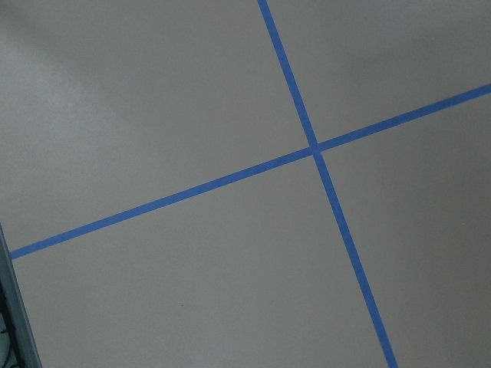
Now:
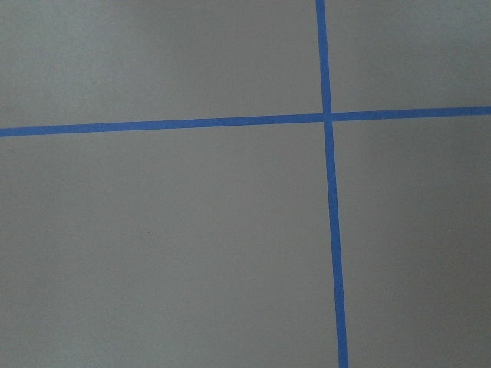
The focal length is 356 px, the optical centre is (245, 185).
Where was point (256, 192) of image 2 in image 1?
[269, 240]
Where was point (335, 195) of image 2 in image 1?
[344, 221]
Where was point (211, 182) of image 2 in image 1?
[225, 242]
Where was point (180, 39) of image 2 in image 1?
[156, 116]
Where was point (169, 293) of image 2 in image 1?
[217, 355]
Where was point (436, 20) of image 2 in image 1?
[393, 21]
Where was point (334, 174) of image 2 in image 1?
[337, 201]
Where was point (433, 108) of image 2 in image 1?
[415, 109]
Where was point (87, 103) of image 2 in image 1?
[91, 202]
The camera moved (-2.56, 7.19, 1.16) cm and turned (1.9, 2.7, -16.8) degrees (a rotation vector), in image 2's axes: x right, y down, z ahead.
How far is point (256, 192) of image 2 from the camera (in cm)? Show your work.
In image 1: (269, 240)
Lens distortion: small
With the camera's turn undone = (269, 240) rotated by (-1.9, -2.7, 16.8) degrees = (234, 254)
Shift in y = 254 - 192 = 62 px
Pixels from centre = 254 - 185 = 69 px
Depth = (focal length * move down - pixels from centre * move ahead) / shift = (356 * 7.19 - 69 * 1.16) / 62 = (2559.64 - 80.04) / 62 = 2479.6 / 62 = 40.0 cm
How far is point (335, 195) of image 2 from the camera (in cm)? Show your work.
In image 1: (344, 221)
Lens distortion: small
With the camera's turn undone = (344, 221) rotated by (-1.9, -2.7, 16.8) degrees = (311, 257)
Shift in y = 257 - 195 = 62 px
Pixels from centre = 257 - 185 = 72 px
Depth = (focal length * move down - pixels from centre * move ahead) / shift = (356 * 7.19 - 72 * 1.16) / 62 = (2559.64 - 83.52) / 62 = 2476.12 / 62 = 39.9 cm
